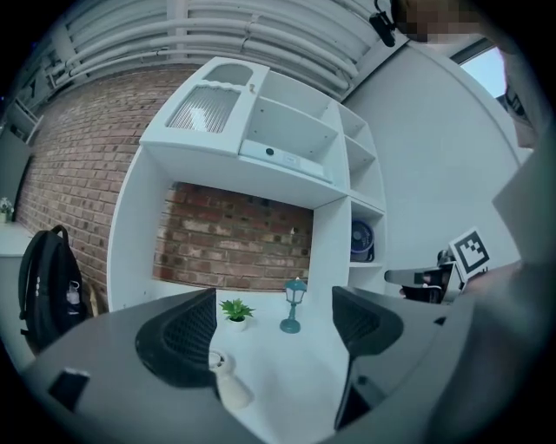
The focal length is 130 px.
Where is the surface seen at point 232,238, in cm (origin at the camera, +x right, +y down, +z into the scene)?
(-22.1, 7.4, 60.7)

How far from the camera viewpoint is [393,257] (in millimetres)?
617

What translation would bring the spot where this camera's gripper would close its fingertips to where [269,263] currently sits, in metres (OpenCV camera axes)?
(-0.053, 0.155, 0.543)

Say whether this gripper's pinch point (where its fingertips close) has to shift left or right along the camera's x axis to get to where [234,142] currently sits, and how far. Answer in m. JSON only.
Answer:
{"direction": "left", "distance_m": 0.131}

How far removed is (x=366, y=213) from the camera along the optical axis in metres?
0.574

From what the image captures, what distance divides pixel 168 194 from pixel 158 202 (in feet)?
0.462

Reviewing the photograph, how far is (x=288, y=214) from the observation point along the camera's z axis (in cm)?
72.9

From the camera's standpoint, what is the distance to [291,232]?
71.9cm

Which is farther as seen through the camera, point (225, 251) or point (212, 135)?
point (225, 251)

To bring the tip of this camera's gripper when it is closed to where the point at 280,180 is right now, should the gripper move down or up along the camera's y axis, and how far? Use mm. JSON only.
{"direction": "up", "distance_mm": 197}

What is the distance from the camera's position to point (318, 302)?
508 millimetres

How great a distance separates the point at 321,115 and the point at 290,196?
62.2 cm

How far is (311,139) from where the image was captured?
1.947ft

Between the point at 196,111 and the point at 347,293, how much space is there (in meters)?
0.557

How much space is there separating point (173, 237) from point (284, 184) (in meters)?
0.547

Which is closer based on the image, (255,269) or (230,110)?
(230,110)

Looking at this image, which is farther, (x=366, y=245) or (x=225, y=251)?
(x=225, y=251)

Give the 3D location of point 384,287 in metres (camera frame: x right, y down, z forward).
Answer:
(0.497, 0.306, 0.482)

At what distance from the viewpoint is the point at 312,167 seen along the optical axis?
16.50 inches

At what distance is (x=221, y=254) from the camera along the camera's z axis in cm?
57.7

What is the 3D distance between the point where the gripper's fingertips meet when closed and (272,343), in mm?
368

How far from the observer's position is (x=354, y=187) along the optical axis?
75.8 cm

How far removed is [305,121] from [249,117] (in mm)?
262

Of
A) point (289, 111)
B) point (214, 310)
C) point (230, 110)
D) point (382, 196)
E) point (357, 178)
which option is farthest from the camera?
point (357, 178)

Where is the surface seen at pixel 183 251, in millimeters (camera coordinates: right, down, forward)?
(-433, 131, 520)

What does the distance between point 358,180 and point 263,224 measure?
63.9 centimetres

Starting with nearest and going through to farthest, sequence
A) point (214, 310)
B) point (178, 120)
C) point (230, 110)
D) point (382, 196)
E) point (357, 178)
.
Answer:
point (214, 310) < point (178, 120) < point (230, 110) < point (382, 196) < point (357, 178)
